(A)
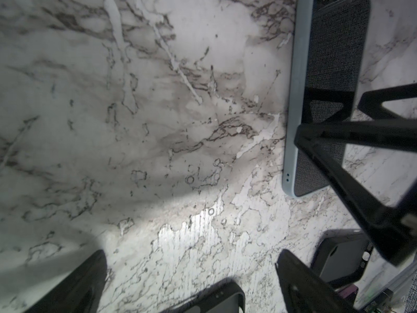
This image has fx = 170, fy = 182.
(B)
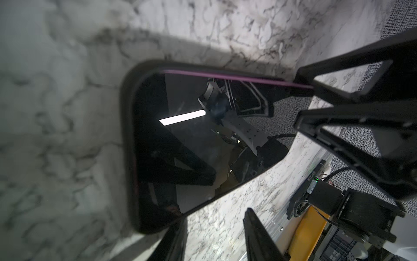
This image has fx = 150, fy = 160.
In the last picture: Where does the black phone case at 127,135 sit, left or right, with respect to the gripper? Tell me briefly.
I'd say left.
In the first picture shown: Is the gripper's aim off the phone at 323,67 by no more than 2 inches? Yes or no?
no
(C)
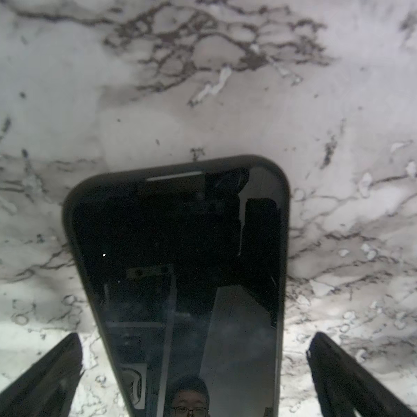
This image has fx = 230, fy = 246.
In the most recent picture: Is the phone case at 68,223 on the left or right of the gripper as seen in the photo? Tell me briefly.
Left!
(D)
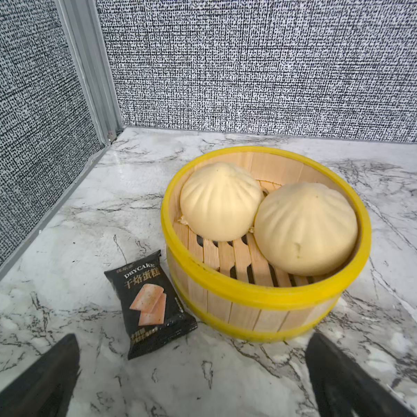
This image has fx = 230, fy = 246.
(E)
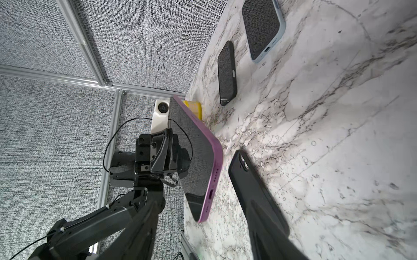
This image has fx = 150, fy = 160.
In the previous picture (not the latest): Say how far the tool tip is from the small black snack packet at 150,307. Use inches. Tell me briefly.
Distance is 3.7 inches.
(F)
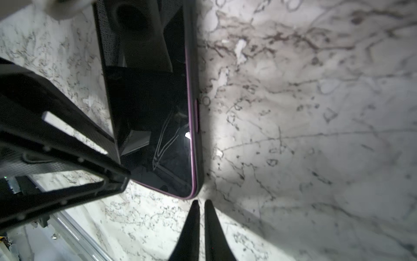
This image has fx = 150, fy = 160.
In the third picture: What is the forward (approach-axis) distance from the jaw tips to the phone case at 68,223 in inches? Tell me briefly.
I'd say 0.4 inches.
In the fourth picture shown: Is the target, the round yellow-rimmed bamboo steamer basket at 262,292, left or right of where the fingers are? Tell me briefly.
Confirmed: right.
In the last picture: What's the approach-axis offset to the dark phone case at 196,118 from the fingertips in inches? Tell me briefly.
Roughly 0.7 inches ahead of the tips.
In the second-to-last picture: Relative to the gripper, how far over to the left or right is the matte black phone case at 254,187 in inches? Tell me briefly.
3.6 inches right, approximately.
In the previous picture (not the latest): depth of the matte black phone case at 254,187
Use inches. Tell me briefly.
Estimated at 9.9 inches.
